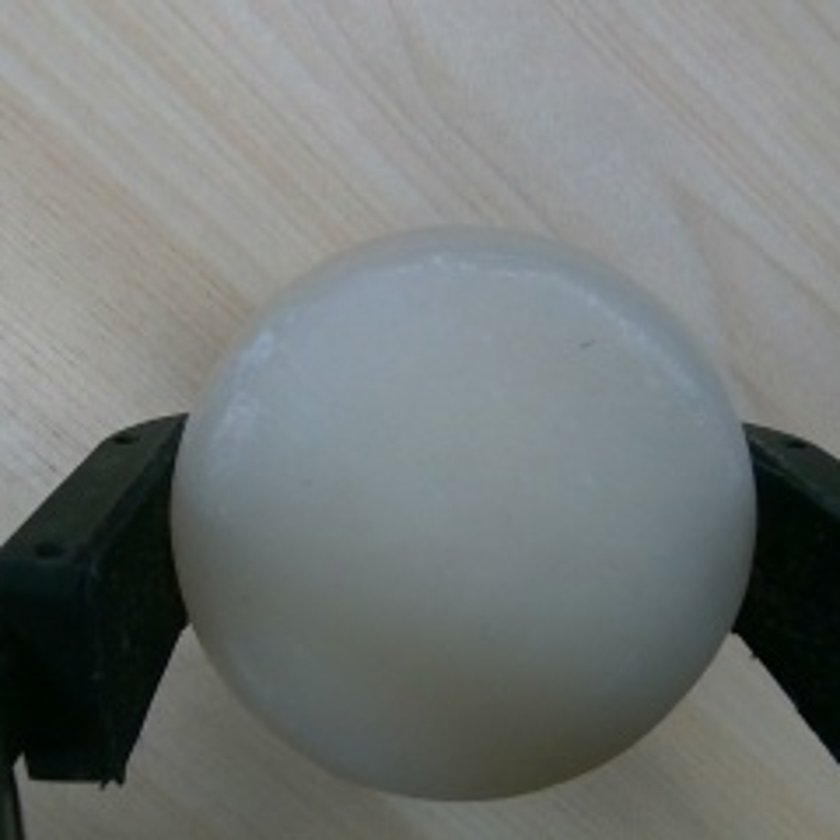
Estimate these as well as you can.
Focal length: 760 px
Q1. is the white ball at x=460, y=509 thinner than 100 mm across
A1. yes

Q2. What is the distance between the camera and the white ball at x=460, y=509?
A2. The white ball at x=460, y=509 sits about 76 mm away.

